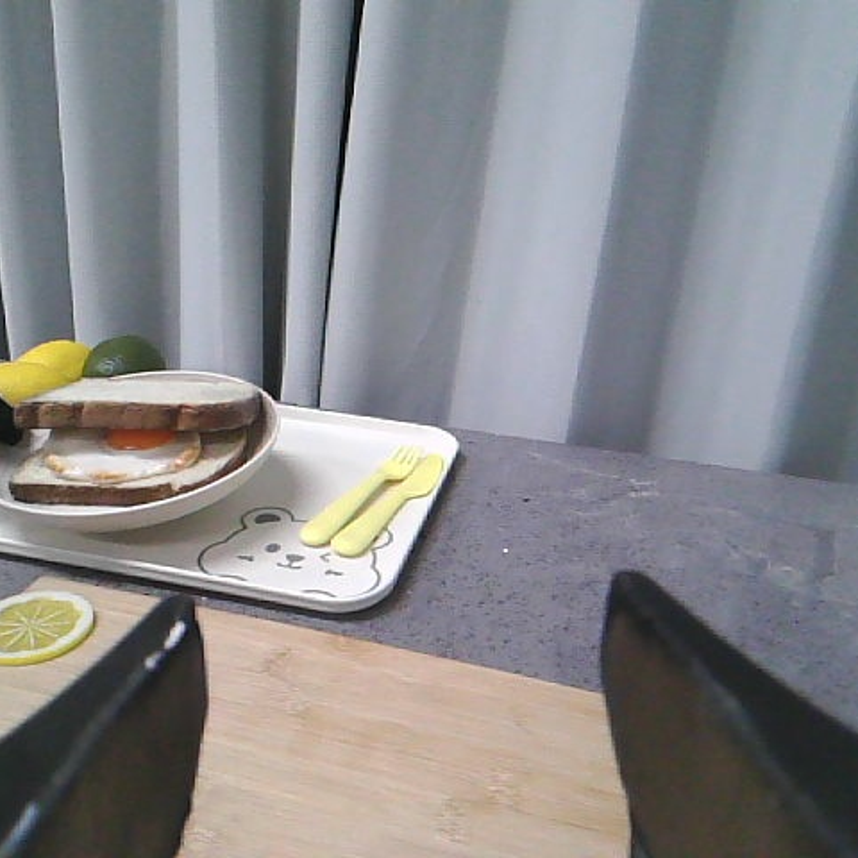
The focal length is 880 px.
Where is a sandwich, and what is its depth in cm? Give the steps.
Position in the image: (131, 442)
Opposite edges: (45, 441), (247, 441)
Size in pixels = 247 - 45 = 202 px
Physical size ~ 13.3 cm
Distance = focal length * physical size / size in pixels = 880 * 13.3 / 202 = 57.9 cm
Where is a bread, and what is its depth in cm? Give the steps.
Position in the image: (90, 403)
Opposite edges: (24, 401), (260, 405)
Size in pixels = sqrt((260 - 24)**2 + (405 - 401)**2) = 236 px
Physical size ~ 15.1 cm
Distance = focal length * physical size / size in pixels = 880 * 15.1 / 236 = 56.3 cm
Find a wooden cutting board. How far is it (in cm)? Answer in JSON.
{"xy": [349, 746], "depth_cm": 38.6}
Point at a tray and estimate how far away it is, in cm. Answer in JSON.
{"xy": [238, 546], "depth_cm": 56.1}
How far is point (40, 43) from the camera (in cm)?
79.1
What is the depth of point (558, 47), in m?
0.67
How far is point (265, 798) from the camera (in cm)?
35.7
